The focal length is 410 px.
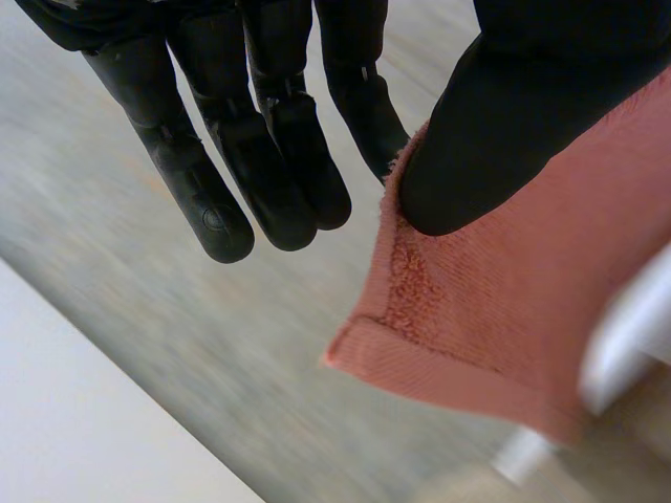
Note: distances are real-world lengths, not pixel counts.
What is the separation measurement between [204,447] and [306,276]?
259mm

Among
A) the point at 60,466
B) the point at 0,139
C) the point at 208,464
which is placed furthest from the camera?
the point at 0,139

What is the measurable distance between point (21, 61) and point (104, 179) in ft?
0.740

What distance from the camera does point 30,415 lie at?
0.460 m

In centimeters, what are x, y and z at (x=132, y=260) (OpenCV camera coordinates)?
(-28.4, 0.7, 57.0)

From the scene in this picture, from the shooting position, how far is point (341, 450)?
536mm

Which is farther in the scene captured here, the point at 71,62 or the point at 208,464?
the point at 71,62

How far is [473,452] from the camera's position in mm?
524

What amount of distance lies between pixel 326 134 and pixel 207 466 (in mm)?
457

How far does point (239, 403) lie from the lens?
0.548 meters

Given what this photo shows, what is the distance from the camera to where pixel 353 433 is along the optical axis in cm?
53.6

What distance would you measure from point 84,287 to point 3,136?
10.15 inches

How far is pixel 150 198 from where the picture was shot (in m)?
0.574

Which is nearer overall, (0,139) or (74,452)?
(74,452)

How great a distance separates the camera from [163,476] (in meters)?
0.469

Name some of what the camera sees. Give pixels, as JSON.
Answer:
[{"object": "towel", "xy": [493, 304]}]

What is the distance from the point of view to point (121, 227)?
1.884 feet

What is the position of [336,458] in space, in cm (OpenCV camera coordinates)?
(-0.1, 26.6, 53.5)
